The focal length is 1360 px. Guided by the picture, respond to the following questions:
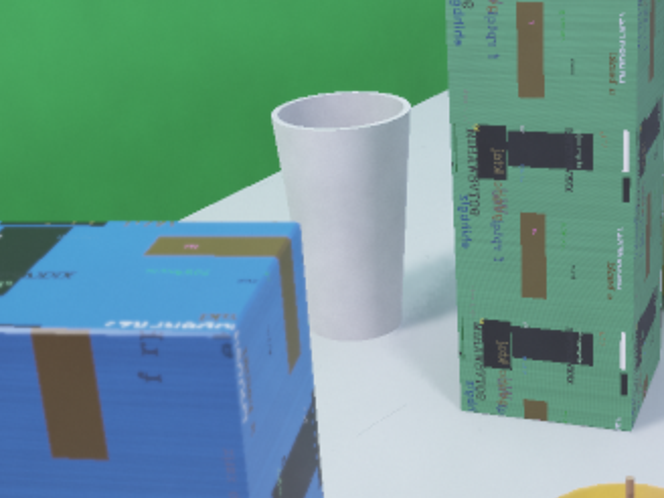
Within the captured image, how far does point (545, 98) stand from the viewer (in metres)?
0.53

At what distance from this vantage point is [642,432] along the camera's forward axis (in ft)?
1.85

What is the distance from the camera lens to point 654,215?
0.58m

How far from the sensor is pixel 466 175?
55.1 centimetres

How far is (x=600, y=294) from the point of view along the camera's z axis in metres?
0.55

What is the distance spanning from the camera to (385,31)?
4.096 feet

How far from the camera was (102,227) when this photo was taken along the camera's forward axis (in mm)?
330
